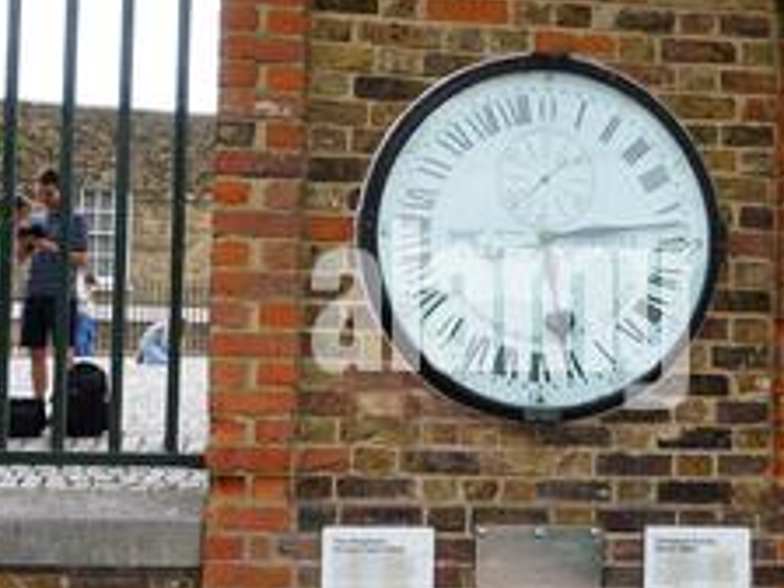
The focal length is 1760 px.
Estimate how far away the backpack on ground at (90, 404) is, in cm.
583.2
